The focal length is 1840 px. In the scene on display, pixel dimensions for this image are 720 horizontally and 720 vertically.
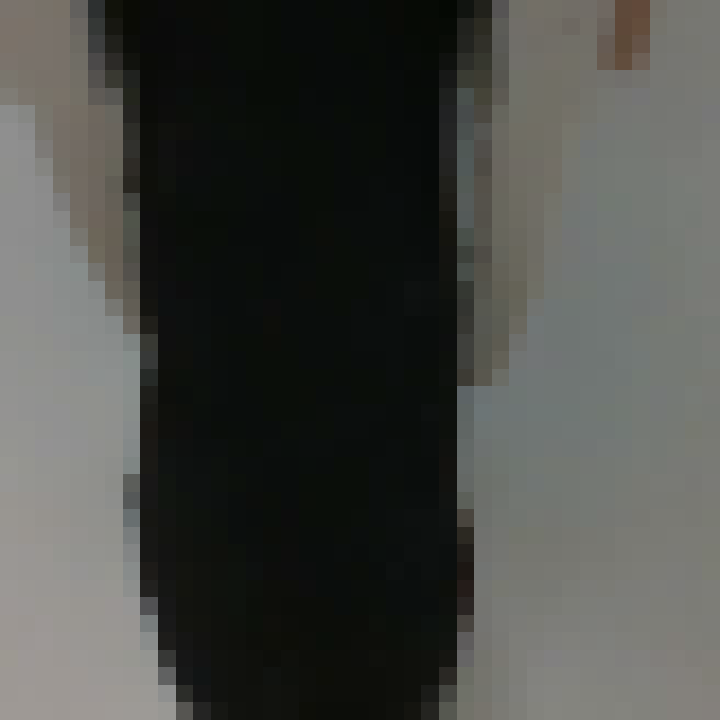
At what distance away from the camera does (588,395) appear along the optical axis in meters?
0.270

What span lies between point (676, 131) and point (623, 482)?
52 millimetres

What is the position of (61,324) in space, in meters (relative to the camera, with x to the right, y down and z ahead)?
(-0.043, -0.005, 0.269)

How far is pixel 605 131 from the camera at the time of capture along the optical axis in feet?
0.886

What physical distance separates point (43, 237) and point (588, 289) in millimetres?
80

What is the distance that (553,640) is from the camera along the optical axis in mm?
271

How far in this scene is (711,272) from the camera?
0.892 feet

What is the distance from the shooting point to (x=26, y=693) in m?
0.268

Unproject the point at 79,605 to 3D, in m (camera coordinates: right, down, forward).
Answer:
(-0.040, 0.035, 0.269)

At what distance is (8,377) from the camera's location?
269 mm

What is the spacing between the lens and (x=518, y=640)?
0.271 metres

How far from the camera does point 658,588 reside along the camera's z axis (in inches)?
10.69

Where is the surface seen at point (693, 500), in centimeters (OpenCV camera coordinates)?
(4.9, 2.1, 27.2)

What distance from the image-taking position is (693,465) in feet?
0.891
